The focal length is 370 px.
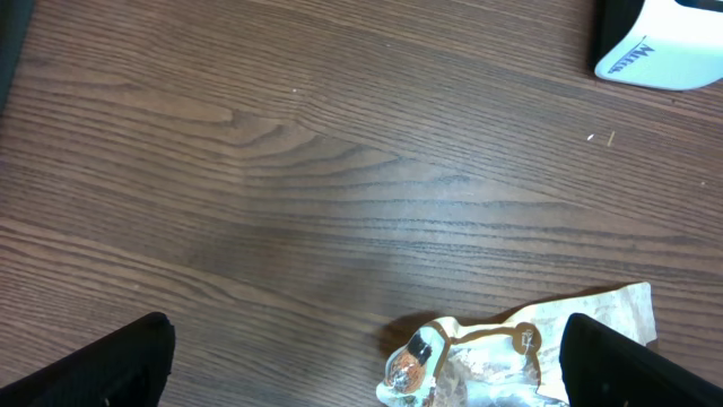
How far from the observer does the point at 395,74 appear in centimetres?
29.0

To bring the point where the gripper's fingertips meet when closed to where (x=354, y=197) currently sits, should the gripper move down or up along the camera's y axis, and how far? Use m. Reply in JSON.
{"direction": "up", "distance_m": 0.040}

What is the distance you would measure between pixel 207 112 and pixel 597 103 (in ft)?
1.02

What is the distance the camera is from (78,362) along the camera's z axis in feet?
0.21

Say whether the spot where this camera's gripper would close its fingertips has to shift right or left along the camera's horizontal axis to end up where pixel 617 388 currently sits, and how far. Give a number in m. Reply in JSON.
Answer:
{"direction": "right", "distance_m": 0.050}

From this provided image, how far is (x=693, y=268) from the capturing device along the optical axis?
28.6cm

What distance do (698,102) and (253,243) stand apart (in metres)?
0.38

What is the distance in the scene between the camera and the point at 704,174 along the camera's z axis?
292 mm

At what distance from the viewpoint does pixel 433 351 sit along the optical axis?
10.05 inches

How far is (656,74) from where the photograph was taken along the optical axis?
27.0cm

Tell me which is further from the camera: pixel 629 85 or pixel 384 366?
pixel 629 85

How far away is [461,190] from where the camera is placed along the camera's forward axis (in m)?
0.28

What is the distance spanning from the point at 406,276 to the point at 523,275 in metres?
0.09

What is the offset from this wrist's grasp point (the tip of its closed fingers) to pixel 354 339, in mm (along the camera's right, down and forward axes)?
(-6, 67, 180)

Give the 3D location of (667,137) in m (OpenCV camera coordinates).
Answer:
(0.246, -0.055, 0.293)

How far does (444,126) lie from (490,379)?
7.60 inches

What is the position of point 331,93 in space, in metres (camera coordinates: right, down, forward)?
(-0.025, -0.088, 0.288)

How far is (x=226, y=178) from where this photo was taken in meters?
0.28

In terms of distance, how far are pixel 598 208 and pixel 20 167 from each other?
447 millimetres

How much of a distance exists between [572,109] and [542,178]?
0.203 feet

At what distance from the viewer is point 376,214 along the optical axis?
0.925 feet

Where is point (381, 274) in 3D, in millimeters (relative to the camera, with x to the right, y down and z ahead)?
(14, 52, 279)

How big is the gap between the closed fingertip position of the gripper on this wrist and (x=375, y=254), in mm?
185

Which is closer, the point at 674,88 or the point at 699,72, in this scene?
the point at 699,72
